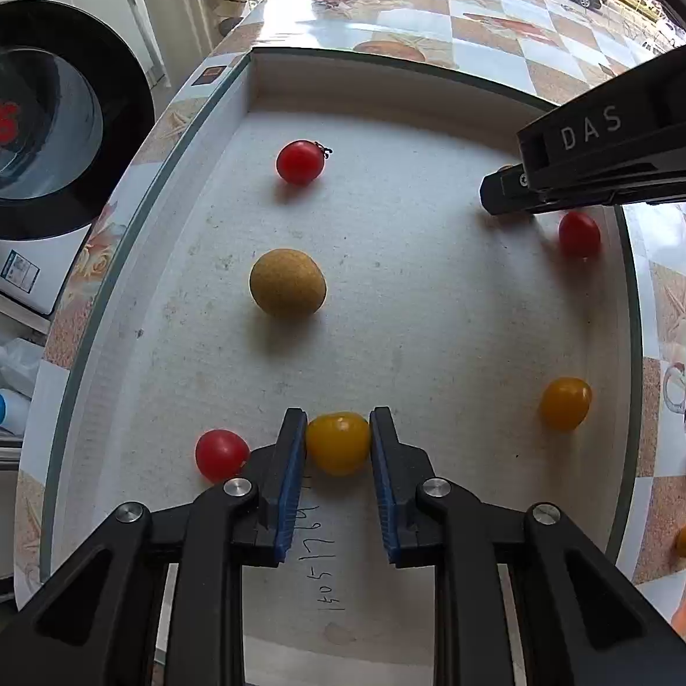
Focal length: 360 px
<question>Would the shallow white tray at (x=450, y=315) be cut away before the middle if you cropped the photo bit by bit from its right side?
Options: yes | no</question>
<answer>yes</answer>
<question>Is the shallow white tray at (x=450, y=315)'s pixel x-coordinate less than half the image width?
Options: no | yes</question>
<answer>no</answer>
